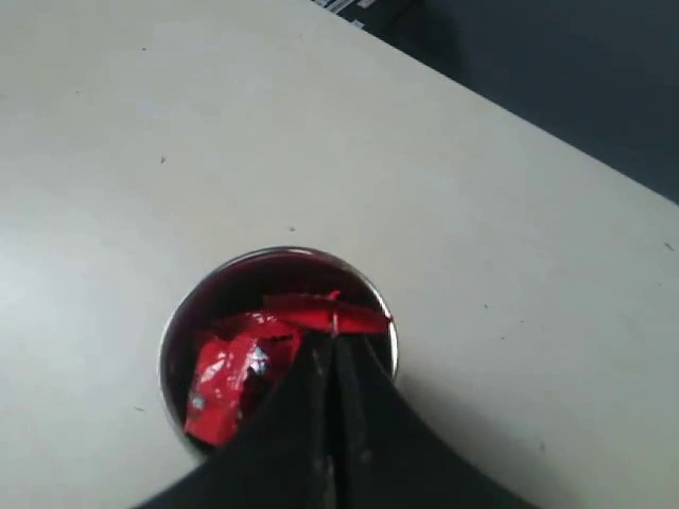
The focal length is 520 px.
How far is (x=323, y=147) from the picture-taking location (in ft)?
0.928

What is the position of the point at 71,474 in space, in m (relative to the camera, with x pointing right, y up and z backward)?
(-0.100, -0.091, -0.198)

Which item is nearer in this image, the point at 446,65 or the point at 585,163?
the point at 585,163

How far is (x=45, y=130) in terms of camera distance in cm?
29.7

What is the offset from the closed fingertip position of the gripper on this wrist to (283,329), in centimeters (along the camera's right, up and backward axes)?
(-1.4, 0.6, -2.1)

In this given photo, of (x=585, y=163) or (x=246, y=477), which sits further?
(x=585, y=163)

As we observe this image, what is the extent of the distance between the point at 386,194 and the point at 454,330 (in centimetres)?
7.7

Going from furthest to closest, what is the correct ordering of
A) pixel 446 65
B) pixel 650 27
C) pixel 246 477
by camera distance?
1. pixel 446 65
2. pixel 650 27
3. pixel 246 477

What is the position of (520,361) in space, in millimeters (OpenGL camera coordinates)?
(75, -53, -216)

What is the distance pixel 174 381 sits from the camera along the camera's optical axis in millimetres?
141

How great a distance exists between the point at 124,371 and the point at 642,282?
226 mm

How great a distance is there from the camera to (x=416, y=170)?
0.272 metres

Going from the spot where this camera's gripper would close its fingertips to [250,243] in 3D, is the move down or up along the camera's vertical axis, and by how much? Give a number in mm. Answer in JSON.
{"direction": "up", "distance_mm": 27}

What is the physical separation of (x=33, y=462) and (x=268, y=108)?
0.664ft

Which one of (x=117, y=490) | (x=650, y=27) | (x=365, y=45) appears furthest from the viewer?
(x=650, y=27)

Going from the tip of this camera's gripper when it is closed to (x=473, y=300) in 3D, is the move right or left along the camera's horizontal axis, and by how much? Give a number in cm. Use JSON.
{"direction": "right", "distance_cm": 6.0}

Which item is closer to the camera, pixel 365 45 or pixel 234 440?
pixel 234 440

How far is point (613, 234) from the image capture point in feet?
0.810

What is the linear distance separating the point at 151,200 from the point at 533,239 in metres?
0.189

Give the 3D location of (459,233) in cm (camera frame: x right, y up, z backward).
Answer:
(5.8, -0.1, -25.0)

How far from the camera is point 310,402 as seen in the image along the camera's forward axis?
0.282 feet

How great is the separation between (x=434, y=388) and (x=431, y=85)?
17.7 centimetres

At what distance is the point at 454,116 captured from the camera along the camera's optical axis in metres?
0.292

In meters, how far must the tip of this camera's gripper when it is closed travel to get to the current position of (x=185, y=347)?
0.052

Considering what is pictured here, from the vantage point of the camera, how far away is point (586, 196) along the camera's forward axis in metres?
0.259

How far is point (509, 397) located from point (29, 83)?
0.318m

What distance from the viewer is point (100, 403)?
0.696 ft
